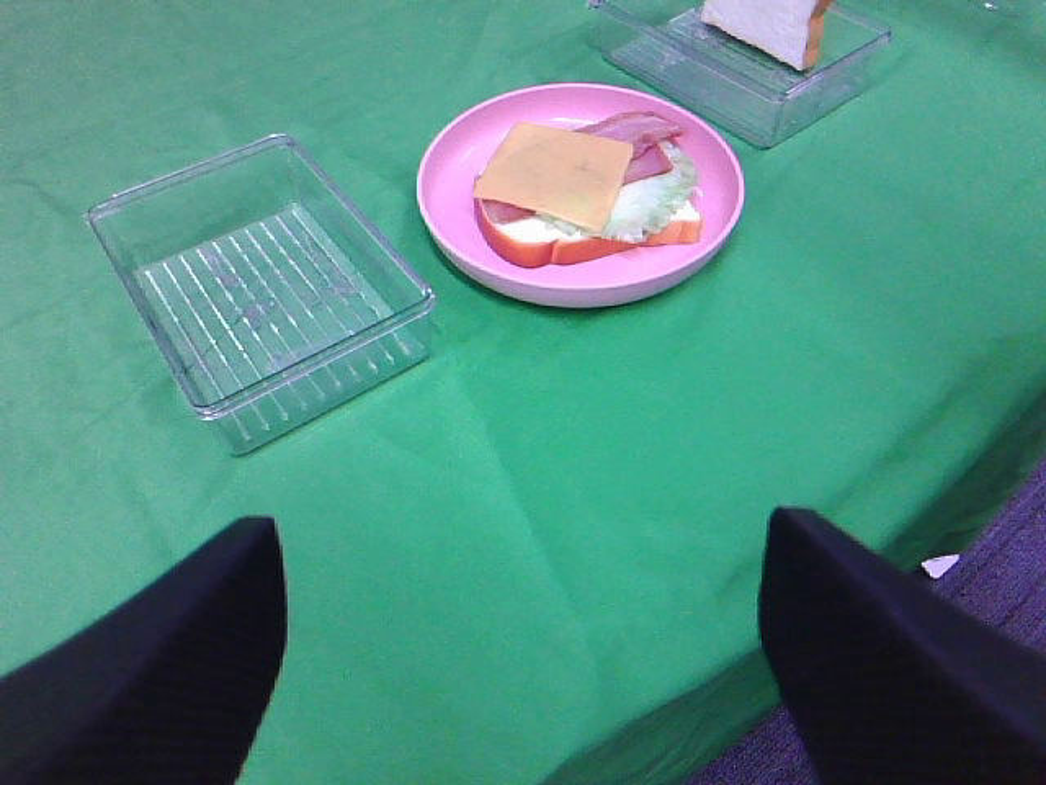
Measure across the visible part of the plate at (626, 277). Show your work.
True size ≈ 20.7 cm
Opposite edges: (417, 195), (742, 195)
Size in pixels = 742 − 417 = 325 px
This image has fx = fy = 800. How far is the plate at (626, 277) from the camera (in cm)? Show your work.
Distance = focal length × true size ÷ size in pixels = 800 × 20.7 ÷ 325 = 51.0 cm
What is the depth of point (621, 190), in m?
0.521
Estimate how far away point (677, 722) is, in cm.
36.1
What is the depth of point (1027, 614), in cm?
112.2
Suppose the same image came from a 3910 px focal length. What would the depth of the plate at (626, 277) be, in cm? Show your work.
Distance = focal length × true size ÷ size in pixels = 3910 × 20.7 ÷ 325 = 249.0 cm
